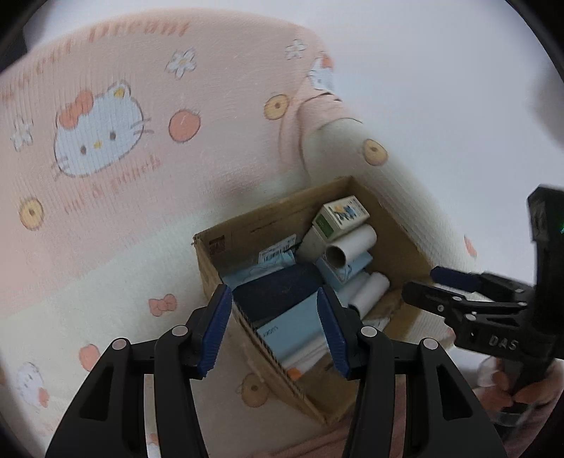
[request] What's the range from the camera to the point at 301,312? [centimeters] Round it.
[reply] 32 centimeters
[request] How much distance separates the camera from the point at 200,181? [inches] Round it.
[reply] 17 inches
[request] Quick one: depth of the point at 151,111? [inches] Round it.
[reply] 11 inches
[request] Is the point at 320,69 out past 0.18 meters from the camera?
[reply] Yep
